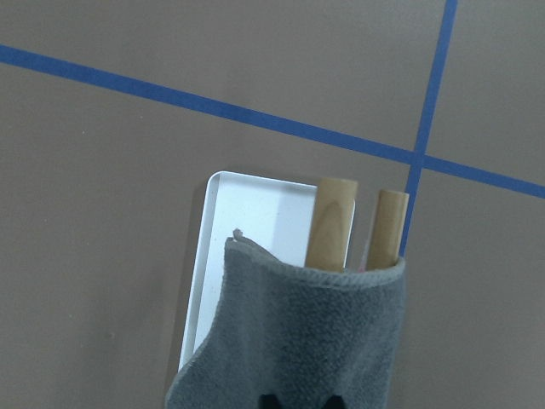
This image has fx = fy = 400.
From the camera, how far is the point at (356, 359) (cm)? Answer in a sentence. The depth is 13.1 cm.
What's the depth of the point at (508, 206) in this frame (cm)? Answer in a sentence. I'd estimate 32.8 cm.
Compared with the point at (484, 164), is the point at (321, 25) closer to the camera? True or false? true
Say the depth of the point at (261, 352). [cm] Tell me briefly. 14.1 cm.
